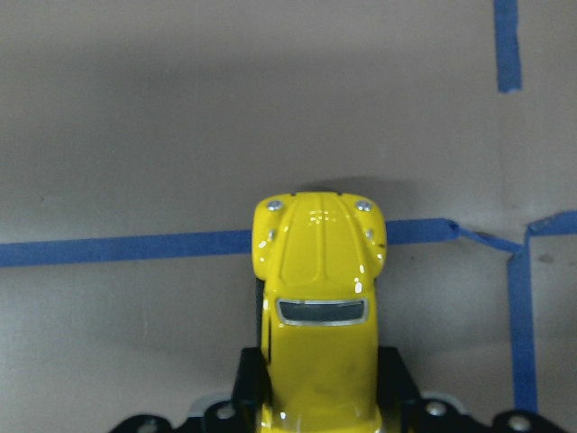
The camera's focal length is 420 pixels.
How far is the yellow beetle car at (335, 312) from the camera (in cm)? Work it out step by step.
Real span ~ 3.8 cm
Endpoints: (261, 312), (376, 312)
Apparent span = 376 - 261 = 115 px
Distance = focal length * real span / apparent span = 420 * 3.8 / 115 = 13.9 cm
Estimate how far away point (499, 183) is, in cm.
17.9
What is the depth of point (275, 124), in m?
0.18
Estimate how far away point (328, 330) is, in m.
0.14
